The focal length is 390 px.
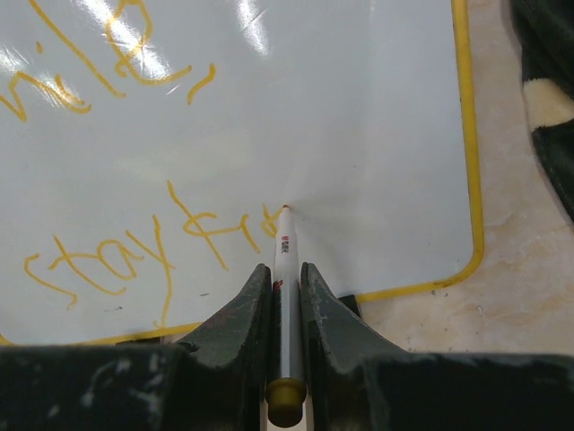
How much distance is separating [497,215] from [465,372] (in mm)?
268

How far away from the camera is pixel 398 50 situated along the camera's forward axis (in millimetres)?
169

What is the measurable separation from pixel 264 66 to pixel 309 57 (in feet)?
0.07

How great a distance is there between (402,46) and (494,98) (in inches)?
6.95

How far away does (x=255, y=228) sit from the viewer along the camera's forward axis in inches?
8.81

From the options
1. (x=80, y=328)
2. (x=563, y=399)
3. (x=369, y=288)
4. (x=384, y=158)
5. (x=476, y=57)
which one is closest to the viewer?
(x=563, y=399)

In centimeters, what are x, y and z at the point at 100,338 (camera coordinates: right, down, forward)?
(-13.7, 9.1, 28.7)

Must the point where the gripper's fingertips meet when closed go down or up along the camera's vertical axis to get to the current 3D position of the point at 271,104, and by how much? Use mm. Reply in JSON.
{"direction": "up", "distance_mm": 75}

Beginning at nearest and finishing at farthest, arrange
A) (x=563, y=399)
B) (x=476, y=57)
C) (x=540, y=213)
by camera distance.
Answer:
1. (x=563, y=399)
2. (x=540, y=213)
3. (x=476, y=57)

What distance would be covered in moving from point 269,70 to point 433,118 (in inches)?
3.16

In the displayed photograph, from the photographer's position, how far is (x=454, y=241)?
0.21 meters

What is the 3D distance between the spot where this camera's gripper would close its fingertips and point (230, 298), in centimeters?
11.6

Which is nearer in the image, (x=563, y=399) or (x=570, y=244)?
(x=563, y=399)

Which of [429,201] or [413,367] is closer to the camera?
[413,367]

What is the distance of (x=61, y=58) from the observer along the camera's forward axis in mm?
190

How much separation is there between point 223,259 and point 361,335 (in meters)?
0.17

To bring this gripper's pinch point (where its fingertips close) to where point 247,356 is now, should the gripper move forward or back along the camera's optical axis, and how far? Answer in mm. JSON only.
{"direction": "back", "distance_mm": 80}

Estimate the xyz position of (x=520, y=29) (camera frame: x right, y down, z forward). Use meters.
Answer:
(0.187, -0.149, 0.302)

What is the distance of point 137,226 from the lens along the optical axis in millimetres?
234

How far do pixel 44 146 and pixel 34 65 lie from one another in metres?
0.04

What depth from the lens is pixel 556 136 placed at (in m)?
0.27

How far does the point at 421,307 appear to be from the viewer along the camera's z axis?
0.842ft

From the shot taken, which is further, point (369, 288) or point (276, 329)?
point (369, 288)

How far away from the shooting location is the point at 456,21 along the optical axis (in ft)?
0.52

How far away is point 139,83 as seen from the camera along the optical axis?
0.19 m

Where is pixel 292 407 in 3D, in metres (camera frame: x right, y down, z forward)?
(0.001, 0.042, 0.085)

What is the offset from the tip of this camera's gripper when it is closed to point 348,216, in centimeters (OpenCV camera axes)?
(3.3, -2.1, 6.3)
